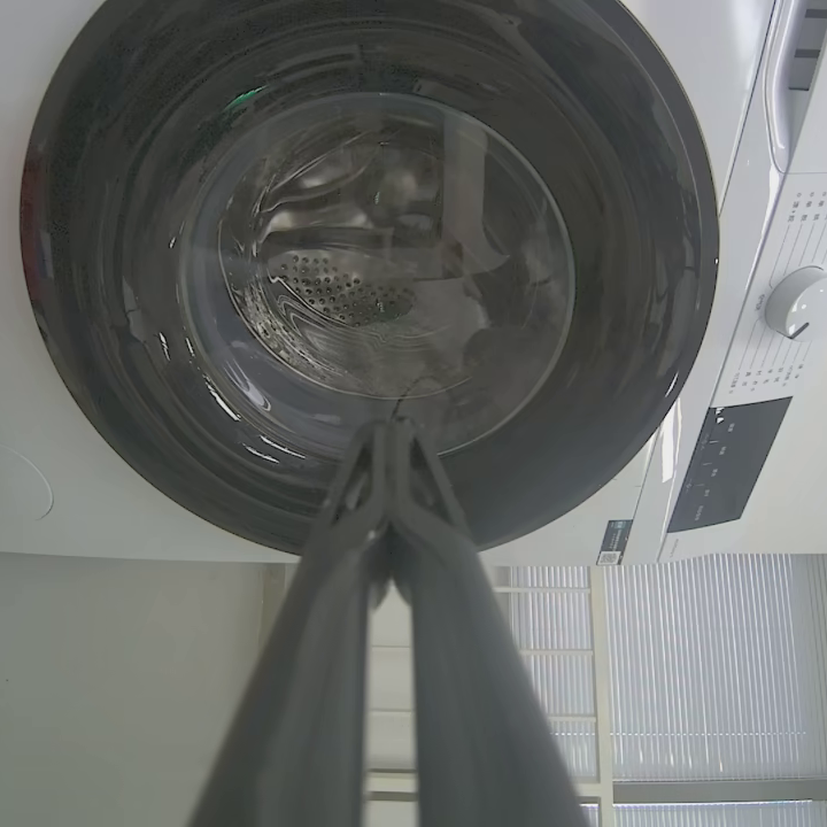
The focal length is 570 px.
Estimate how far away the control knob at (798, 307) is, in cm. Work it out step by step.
True span ~ 5.7 cm
Opposite edges: (784, 334), (822, 268)
Span in pixels = sqrt((822 - 784)**2 + (334 - 268)**2) = 76 px
Distance = focal length * true span / span in pixels = 570 * 5.7 / 76 = 42.8 cm
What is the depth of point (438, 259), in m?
0.457
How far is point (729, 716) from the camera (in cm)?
150.9
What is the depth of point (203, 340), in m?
0.473
